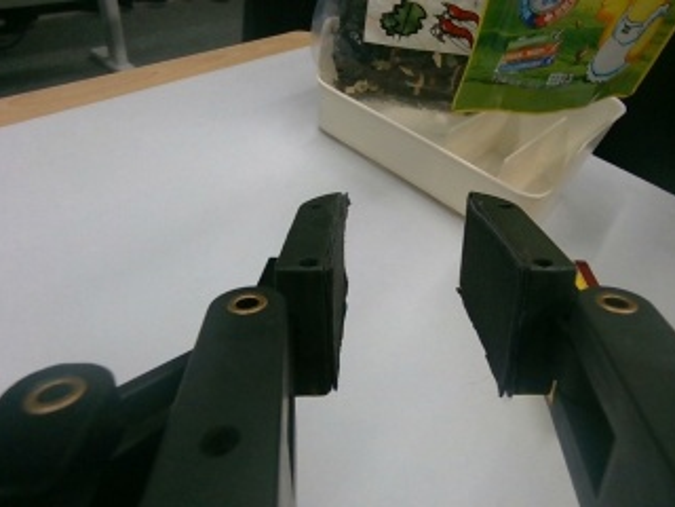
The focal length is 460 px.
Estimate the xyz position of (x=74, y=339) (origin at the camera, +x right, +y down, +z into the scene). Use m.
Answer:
(-0.135, 0.044, 0.247)

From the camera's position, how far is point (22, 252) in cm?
28.2

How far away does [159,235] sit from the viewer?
1.008 ft

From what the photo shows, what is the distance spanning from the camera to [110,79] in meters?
0.456

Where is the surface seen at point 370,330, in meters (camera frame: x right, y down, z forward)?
(0.020, 0.047, 0.277)

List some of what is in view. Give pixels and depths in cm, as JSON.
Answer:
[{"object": "tub", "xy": [435, 159], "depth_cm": 34.6}, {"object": "pouch", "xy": [562, 49], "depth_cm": 26.0}, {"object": "bag", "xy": [393, 49], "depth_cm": 37.5}]

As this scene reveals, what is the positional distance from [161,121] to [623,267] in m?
0.404

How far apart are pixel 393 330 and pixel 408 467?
0.269 ft

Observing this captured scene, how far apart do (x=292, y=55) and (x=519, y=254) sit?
20.60 inches

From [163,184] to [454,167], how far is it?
0.703ft

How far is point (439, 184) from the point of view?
0.357 m

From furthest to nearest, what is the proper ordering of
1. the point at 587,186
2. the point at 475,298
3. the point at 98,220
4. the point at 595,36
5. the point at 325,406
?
the point at 587,186 → the point at 98,220 → the point at 595,36 → the point at 325,406 → the point at 475,298

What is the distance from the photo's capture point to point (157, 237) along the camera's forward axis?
0.306 m

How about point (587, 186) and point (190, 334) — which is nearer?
point (190, 334)

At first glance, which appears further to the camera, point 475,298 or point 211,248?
point 211,248

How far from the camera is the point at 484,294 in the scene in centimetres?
9.4

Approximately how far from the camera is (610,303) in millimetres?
73

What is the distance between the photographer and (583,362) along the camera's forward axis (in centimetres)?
6.8
